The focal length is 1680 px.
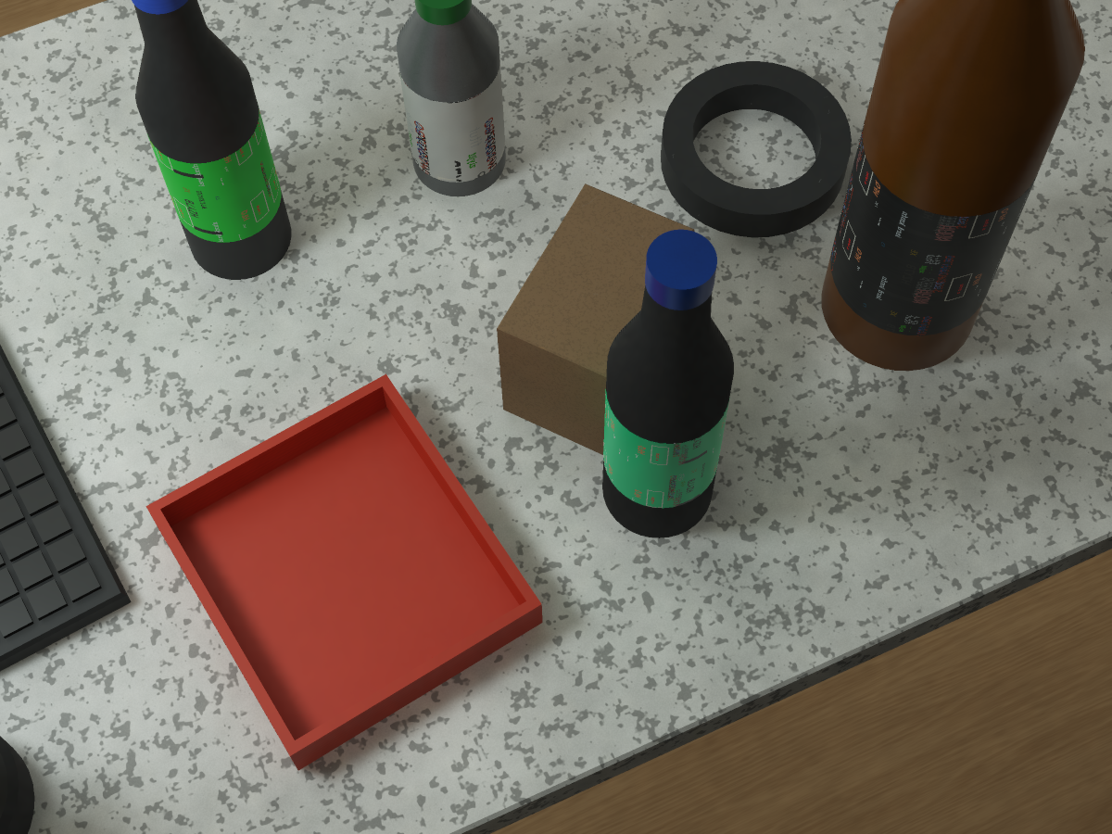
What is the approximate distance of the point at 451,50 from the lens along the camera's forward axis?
0.896 metres

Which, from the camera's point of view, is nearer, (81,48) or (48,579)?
(48,579)

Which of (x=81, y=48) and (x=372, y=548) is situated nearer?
(x=372, y=548)

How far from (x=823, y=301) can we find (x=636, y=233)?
139 mm

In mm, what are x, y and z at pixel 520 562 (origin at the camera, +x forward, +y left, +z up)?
(895, 19, -78)

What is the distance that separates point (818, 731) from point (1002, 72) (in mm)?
1172

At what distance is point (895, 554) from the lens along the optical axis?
0.895m

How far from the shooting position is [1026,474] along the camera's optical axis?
0.915 m

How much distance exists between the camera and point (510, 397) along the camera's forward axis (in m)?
0.917

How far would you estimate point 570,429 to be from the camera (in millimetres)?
915

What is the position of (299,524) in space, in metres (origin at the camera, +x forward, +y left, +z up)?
(0.902, 0.138, -0.058)

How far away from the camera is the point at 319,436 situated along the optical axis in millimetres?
918

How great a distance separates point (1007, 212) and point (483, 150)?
0.308m

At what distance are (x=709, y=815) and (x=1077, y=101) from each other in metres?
0.957

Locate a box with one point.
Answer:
(576, 315)

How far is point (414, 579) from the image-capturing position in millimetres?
888

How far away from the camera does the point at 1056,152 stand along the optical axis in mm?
1012

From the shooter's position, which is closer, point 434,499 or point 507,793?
point 507,793
